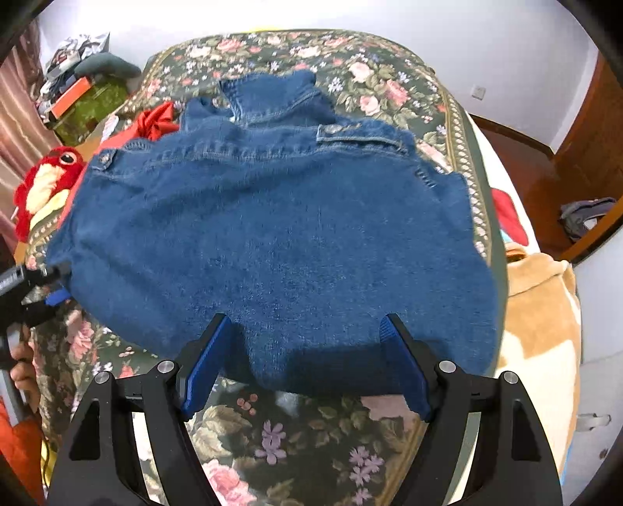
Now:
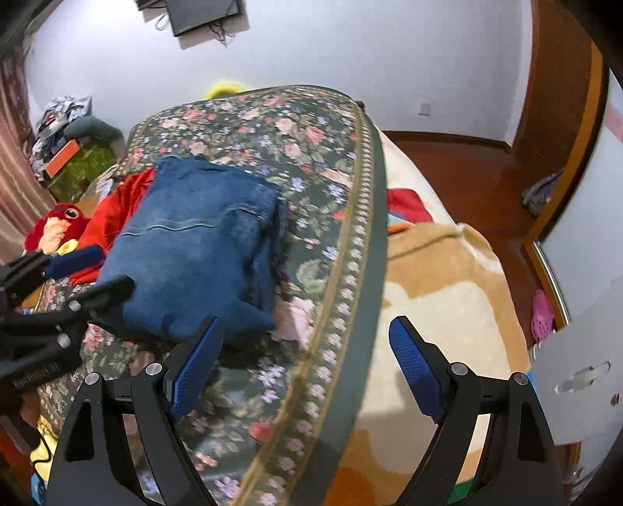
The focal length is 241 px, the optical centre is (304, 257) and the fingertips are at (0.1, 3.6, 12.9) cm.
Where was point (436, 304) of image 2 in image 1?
[544, 367]
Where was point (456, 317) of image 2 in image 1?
[555, 384]
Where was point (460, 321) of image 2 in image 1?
[555, 389]
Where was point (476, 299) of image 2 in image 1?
[571, 364]
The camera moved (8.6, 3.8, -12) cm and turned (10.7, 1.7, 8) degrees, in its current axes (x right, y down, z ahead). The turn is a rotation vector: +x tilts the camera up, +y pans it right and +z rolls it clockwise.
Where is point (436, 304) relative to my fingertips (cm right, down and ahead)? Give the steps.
Same point in image 1: (544, 367)
Lens distortion: too large to triangulate
Estimated depth ≈ 22.2 cm
Right of the camera ≈ 13.9 cm
Down from the camera ≈ 4.9 cm
Offset = (right, down, depth) − fingertips = (13.9, 4.9, 22.2) − (0.1, 3.6, 12.9) = (13.8, 1.3, 9.3) cm
Between the fingers? no
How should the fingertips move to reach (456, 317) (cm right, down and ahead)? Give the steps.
Same point in image 1: (555, 384)
Lens distortion: too large to triangulate
Estimated depth ≈ 20.7 cm
Right of the camera ≈ 15.8 cm
Down from the camera ≈ 6.2 cm
Offset = (right, down, depth) − fingertips = (15.8, 6.2, 20.7) − (0.1, 3.6, 12.9) = (15.7, 2.6, 7.8) cm
Between the fingers? no
